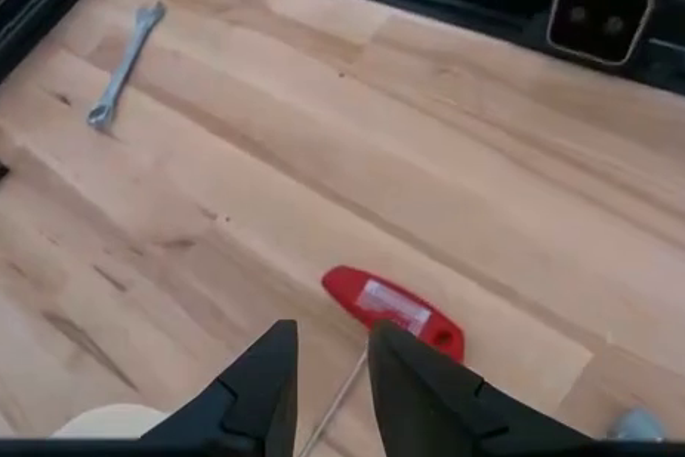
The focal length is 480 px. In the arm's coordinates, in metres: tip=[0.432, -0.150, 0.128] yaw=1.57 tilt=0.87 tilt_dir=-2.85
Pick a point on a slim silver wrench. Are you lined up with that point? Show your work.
Slim silver wrench: at (148, 15)
Where the gripper would land if it went straight down: (416, 423)
Gap right in the picture ≈ -0.178 m
Gap up in the picture ≈ 0.331 m
Picture right, in the arm's axes = (cos(yaw), sin(yaw)) = (cos(1.57), sin(1.57)) = (0.001, 1.000)
Picture up, in the arm's axes = (-sin(yaw), cos(yaw)) = (-1.000, 0.001)
Move = gap right × picture right + gap up × picture up = -0.178 × (0.001, 1.000) + 0.331 × (-1.000, 0.001) = (-0.331, -0.178) m
Goal = tip + move = (0.432, -0.150) + (-0.331, -0.178) = (0.101, -0.328) m
Distance to move = √((-0.331)² + (-0.178)²) = 0.376 m
Lined up (within 0.02 m)? 0.376 ≥ 0.02, so no
